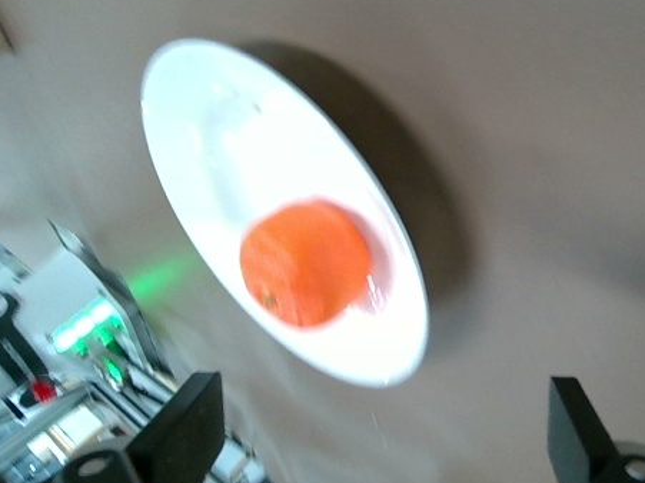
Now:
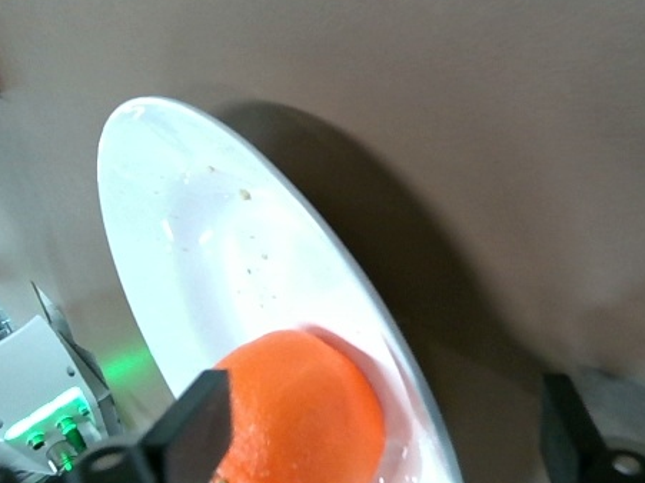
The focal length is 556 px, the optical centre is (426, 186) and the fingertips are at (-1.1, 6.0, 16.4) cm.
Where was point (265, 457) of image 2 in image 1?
[295, 274]
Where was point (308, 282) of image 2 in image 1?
[307, 162]
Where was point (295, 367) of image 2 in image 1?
[307, 218]
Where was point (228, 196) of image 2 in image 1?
[244, 110]
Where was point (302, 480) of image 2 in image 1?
[321, 287]
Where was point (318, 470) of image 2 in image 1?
[330, 282]
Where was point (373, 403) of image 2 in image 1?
[361, 242]
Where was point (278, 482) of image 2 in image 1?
[304, 289]
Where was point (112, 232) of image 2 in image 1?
[154, 149]
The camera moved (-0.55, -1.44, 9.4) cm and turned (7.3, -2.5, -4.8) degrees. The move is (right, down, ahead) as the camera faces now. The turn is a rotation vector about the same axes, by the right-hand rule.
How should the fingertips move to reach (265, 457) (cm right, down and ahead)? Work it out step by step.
In image 1: (295, 274)
Lens distortion: small
With the camera's turn undone = (295, 274) rotated by (-7.3, 2.5, 4.8) degrees = (307, 337)
Shift in y = 337 - 457 = -120 px
Pixels from centre = 337 - 186 = 151 px
Depth = (focal length * move down - pixels from centre * move ahead) / shift = (556 * (-1.44) - 151 * 9.4) / (-120) = (-800.64 - 1419.4) / (-120) = -2220.04 / (-120) = 18.5 cm
Right of the camera = (x - centre x) * depth / focal length = (265 - 426) * 18.5 / 556 = -5.4 cm
Down from the camera = (y - centre y) * depth / focal length = (457 - 186) * 18.5 / 556 = 9.0 cm
Offset = (right, down, depth) - fingertips = (-5.4, 9.0, 18.5) - (-1.1, 6.0, 16.4) = (-4.3, 3.0, 2.1) cm
Between the fingers? no
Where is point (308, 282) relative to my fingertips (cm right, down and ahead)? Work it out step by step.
In image 1: (307, 162)
Lens distortion: small
With the camera's turn undone = (307, 162) rotated by (-7.3, 2.5, 4.8) degrees = (331, 224)
Shift in y = 224 - 282 = -58 px
Pixels from centre = 224 - 186 = 38 px
Depth = (focal length * move down - pixels from centre * move ahead) / shift = (556 * (-1.44) - 38 * 9.4) / (-58) = (-800.64 - 357.2) / (-58) = -1157.84 / (-58) = 20.0 cm
Right of the camera = (x - centre x) * depth / focal length = (308 - 426) * 20.0 / 556 = -4.2 cm
Down from the camera = (y - centre y) * depth / focal length = (282 - 186) * 20.0 / 556 = 3.5 cm
Offset = (right, down, depth) - fingertips = (-4.2, 3.5, 20.0) - (-1.1, 6.0, 16.4) = (-3.1, -2.5, 3.6) cm
Between the fingers? no
